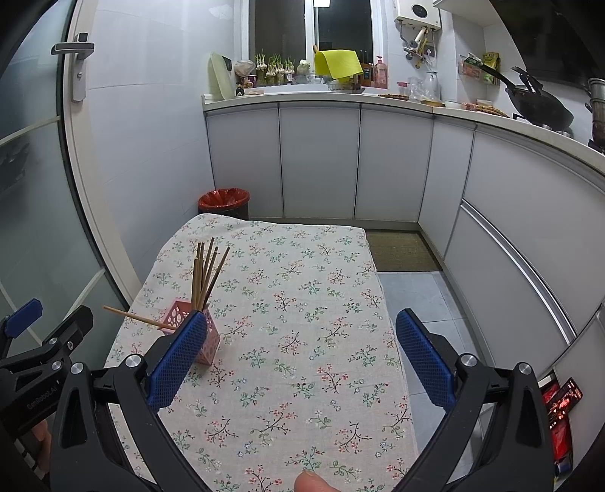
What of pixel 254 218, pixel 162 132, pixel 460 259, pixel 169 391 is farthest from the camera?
pixel 254 218

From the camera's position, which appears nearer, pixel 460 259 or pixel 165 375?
pixel 165 375

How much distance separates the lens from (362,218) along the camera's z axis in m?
1.311

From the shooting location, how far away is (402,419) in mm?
267

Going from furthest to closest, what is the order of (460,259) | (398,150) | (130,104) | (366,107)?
(398,150) → (366,107) → (460,259) → (130,104)

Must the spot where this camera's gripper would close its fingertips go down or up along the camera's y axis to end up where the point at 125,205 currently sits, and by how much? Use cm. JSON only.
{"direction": "up", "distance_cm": 17.0}

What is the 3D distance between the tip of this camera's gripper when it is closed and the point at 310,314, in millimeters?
367

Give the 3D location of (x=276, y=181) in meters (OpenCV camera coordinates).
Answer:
(-0.142, -0.354, 1.218)

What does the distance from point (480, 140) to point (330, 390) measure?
91.7 cm

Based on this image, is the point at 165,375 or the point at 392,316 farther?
the point at 392,316

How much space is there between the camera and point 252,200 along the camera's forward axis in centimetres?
129.0

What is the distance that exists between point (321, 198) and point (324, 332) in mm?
930

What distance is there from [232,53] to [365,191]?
4.625 ft

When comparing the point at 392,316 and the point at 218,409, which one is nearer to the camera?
the point at 218,409

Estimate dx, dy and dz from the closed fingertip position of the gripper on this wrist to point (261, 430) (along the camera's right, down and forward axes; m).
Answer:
(-0.064, 0.244, 0.142)

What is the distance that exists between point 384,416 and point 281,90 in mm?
1791

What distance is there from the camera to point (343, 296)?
518 mm

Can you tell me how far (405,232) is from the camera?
1.336m

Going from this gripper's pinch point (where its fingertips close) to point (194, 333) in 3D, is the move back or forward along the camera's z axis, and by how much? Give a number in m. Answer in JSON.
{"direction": "back", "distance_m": 0.033}

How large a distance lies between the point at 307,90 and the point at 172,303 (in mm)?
1604

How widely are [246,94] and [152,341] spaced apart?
5.196 feet

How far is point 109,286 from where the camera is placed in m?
0.414

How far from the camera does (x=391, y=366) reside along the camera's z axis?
356mm

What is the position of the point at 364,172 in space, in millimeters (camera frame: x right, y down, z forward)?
(327, -392, 1157)

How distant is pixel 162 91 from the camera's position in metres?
0.640

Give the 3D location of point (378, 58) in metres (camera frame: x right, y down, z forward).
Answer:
(0.561, -1.399, 1.233)

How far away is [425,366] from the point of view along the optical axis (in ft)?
0.247
